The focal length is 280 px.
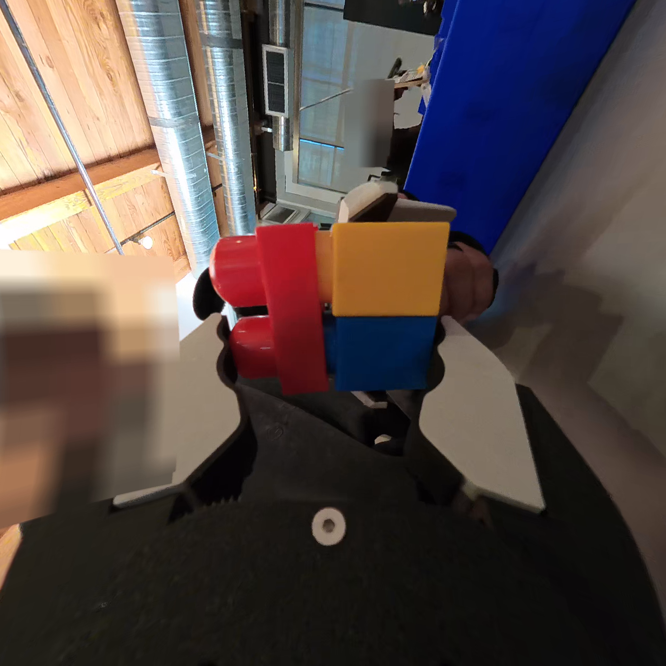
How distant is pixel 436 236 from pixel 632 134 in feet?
0.476

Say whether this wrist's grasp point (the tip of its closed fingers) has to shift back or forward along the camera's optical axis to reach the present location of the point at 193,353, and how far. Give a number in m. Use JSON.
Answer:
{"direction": "back", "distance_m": 0.047}

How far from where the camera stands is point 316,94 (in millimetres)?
4323

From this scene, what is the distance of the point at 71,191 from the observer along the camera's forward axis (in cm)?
214.1

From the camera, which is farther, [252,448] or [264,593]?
[252,448]

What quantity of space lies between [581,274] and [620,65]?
135mm

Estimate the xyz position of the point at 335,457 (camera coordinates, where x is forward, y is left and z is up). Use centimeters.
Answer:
(36.9, -0.3, -16.5)

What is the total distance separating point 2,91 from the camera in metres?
1.793

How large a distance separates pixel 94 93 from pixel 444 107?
3.421 m

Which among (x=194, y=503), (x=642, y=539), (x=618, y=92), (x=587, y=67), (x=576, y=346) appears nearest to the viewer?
(x=194, y=503)

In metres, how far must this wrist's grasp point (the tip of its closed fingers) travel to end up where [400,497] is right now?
0.098

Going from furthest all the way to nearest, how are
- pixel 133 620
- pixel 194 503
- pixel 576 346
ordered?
1. pixel 576 346
2. pixel 194 503
3. pixel 133 620

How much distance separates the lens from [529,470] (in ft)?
0.205

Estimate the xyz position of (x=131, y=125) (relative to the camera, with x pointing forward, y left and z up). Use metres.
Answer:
(2.659, 1.920, 1.976)

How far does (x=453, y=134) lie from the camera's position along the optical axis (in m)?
0.224

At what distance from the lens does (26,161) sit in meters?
2.011

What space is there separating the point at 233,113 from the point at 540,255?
3.678m

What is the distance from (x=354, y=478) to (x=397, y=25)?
405.7 cm

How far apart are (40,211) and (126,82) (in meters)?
1.510

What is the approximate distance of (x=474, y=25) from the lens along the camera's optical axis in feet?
0.602

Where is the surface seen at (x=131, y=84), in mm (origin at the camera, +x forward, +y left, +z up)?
(2551, 1841, 2269)

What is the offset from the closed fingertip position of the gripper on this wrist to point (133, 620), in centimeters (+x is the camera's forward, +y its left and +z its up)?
(-10.4, 2.8, -5.0)

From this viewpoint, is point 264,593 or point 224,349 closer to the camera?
point 264,593

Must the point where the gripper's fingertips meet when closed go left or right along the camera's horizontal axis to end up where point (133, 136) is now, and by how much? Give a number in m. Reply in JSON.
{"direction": "left", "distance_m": 1.932}

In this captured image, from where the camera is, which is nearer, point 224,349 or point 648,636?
point 648,636

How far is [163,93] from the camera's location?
222.6 centimetres

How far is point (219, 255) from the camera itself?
99 millimetres
